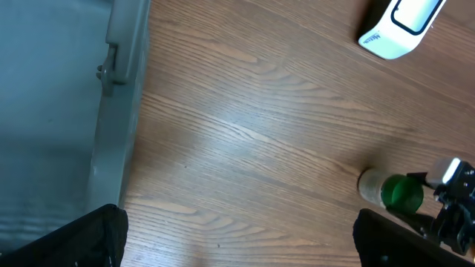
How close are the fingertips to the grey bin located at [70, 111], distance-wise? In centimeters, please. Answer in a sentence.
The straight-line distance between the gripper tips and the grey bin located at [70, 111] is 37.1 cm.
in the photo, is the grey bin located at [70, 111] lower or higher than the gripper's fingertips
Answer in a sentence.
The grey bin located at [70, 111] is higher in the photo.
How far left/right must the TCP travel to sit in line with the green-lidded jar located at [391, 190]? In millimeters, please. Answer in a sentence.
In the left-right direction, the green-lidded jar located at [391, 190] is displaced from the claw by 257 mm to the right.
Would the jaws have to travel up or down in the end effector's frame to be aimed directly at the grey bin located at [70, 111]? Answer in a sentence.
In the gripper's own frame, the vertical direction toward the grey bin located at [70, 111] is down.
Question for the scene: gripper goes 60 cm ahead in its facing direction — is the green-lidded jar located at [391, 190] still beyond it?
no
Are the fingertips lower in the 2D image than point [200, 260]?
No.
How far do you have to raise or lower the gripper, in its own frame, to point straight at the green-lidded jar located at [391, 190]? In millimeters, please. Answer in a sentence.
The TCP, moving up or down in the end effector's frame to center on the green-lidded jar located at [391, 190], needs to go 190 mm down.
